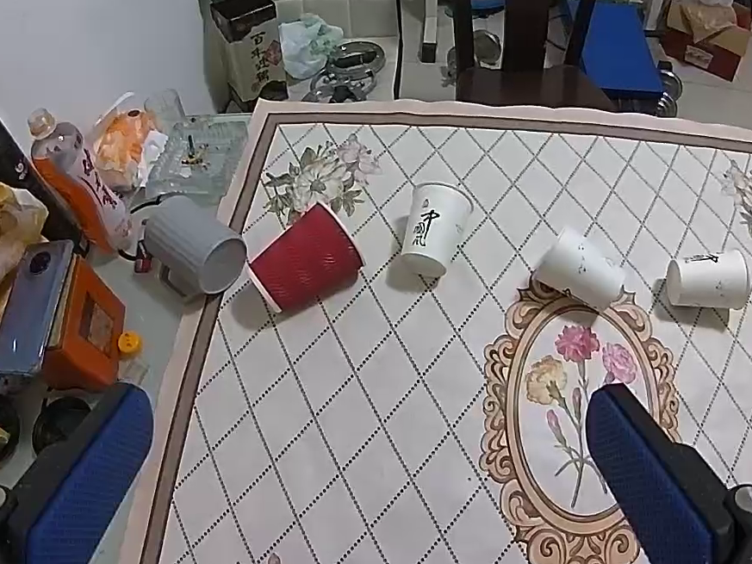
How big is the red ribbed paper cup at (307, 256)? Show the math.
Real size ≈ 11.3 cm
Edge pixels: (257, 289), (347, 232)
Size in the image = √((347 − 257)² + (289 − 232)²) = 107 px
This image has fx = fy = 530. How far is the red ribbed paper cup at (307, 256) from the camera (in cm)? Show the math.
Depth = focal length × real size / size in the image = 530 × 11.3 / 107 = 56.0 cm
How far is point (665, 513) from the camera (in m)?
0.077
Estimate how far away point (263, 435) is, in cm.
50.8
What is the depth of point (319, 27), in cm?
132.5
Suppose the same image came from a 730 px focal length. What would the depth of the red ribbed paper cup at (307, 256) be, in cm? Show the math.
Depth = focal length × real size / size in the image = 730 × 11.3 / 107 = 77.1 cm
